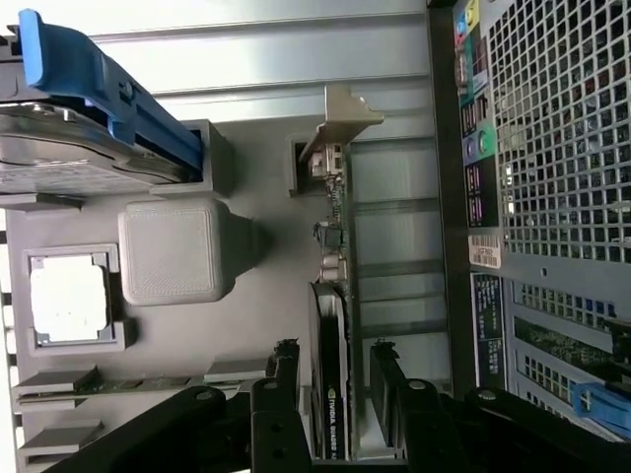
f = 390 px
**20 millimetres wide hole, the cpu near (70, 302) pass or not**
no

**The cpu near (70, 302) to the grey holder tray near (246, 326), how far, in millimeters? Just the number.**
104

**Tell me which of the grey holder tray near (246, 326) and the raised grey block near (173, 250) sits nearer to the lens.**
raised grey block

**The gpu near (330, 393) and the cpu near (70, 302): which one is nearer to the camera?**
gpu

